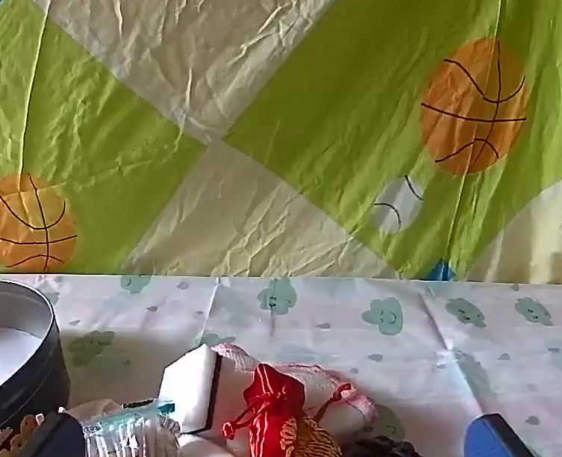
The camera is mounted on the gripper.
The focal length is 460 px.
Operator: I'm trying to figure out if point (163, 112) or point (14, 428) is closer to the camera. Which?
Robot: point (14, 428)
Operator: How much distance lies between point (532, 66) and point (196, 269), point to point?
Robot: approx. 48.2 cm
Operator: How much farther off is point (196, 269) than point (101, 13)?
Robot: approx. 13.7 cm
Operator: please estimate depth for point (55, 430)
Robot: approx. 9.0 cm
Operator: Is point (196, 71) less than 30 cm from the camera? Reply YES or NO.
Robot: NO
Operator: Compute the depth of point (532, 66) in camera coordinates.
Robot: approx. 45.9 cm
